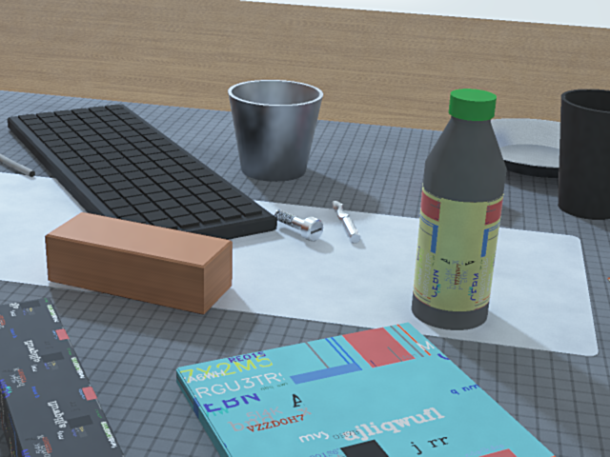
1. how much farther is the keyboard near (x=137, y=172) compared to the block near (x=140, y=262)
(Unit: cm) Number only.
20.3
2. What distance separates point (x=478, y=120) from the camera? (Unit: cm) Number only.
62.2
3. Length of the straight line joining point (x=81, y=420) and the keyboard near (x=137, y=172)? (Unit: cm) Number only.
41.3
4. How far does point (x=321, y=129) lie from the point of view of this shot? (Unit: cm) Number only.
107.9
5. What is the distance between point (x=478, y=120) and the block near (x=140, y=262), measured point to point? (Unit: cm) Number only.
25.1
